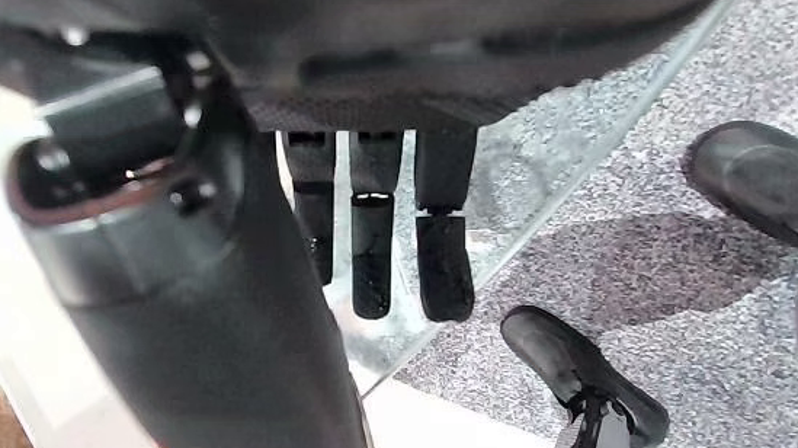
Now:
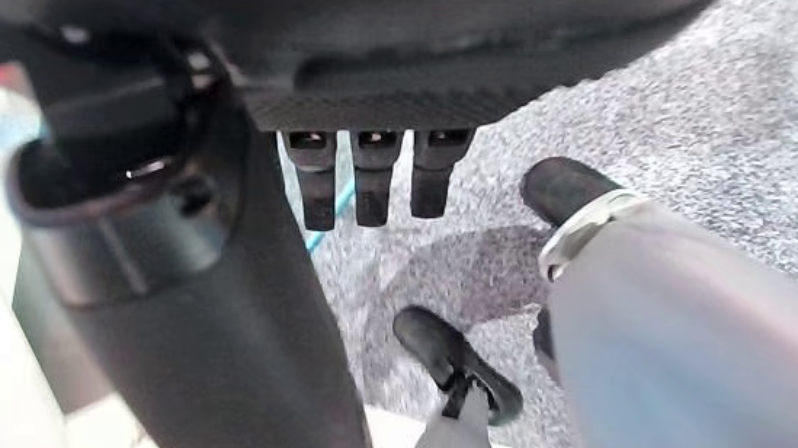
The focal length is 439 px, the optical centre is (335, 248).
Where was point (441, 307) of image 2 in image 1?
[563, 309]
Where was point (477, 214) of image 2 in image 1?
[618, 198]
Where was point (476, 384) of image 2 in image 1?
[610, 405]
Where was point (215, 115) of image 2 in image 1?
on the gripper
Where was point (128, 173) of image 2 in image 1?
on the gripper
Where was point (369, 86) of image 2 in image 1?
on the gripper
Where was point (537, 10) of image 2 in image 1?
on the gripper
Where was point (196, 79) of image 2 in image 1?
on the gripper
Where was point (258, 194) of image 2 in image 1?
on the gripper
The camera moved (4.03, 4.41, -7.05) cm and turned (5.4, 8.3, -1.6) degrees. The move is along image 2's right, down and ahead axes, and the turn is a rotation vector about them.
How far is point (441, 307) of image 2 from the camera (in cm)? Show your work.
Same point in image 1: (563, 309)
Lens distortion: small
Without the rotation = (563, 309) rotated by (-5.4, -8.3, 1.6) degrees = (488, 352)
Parallax in x = 488 - 441 = 47 px
Pixels from centre = 488 - 335 = 153 px
Depth = (focal length · move right - pixels from centre · move ahead) / parallax = (439 · 4.03 - 153 · (-7.05)) / 47 = (1769.17 - (-1078.65)) / 47 = 2847.82 / 47 = 60.6 cm
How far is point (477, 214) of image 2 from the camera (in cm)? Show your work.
Same point in image 1: (618, 198)
Lens distortion: small
Without the rotation = (618, 198) rotated by (-5.4, -8.3, 1.6) degrees = (535, 248)
Parallax in x = 535 - 477 = 58 px
Pixels from centre = 535 - 335 = 200 px
Depth = (focal length · move right - pixels from centre · move ahead) / parallax = (439 · 4.03 - 200 · (-7.05)) / 58 = (1769.17 - (-1410)) / 58 = 3179.17 / 58 = 54.8 cm
